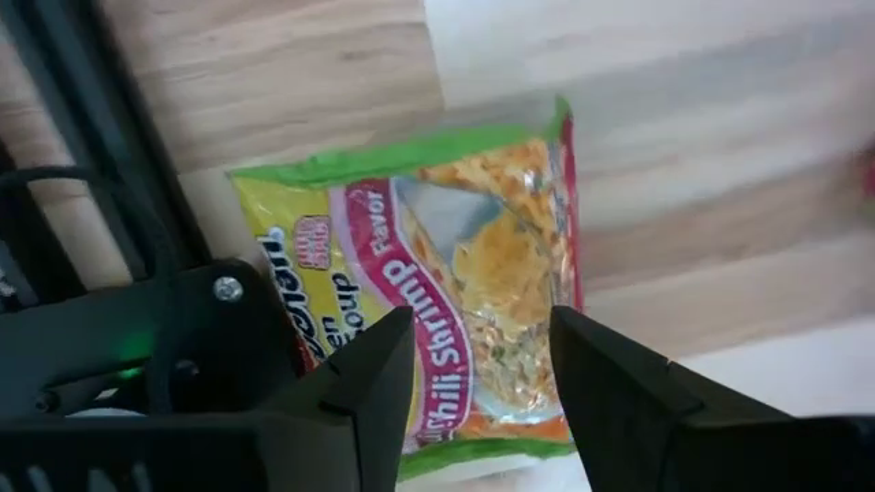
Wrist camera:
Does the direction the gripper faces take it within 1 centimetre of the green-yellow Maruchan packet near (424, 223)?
No.
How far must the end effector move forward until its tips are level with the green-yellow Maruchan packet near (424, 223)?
1.5 inches from the fingertips.
